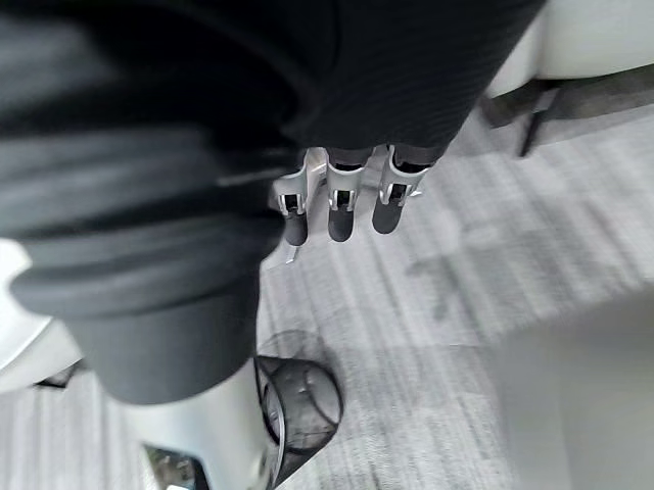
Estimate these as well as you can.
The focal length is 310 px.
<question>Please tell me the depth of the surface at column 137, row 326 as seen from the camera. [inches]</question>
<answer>2.2 inches</answer>
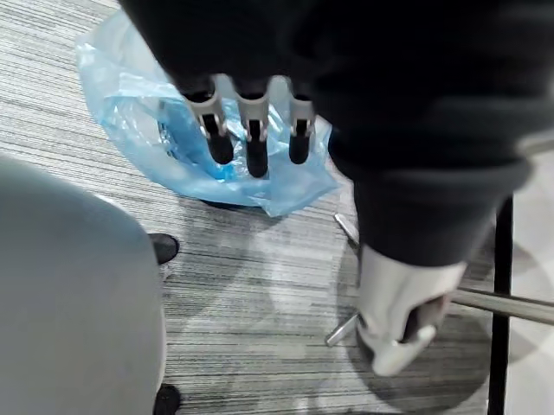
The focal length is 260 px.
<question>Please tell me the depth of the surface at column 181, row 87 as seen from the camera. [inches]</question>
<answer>4.3 inches</answer>
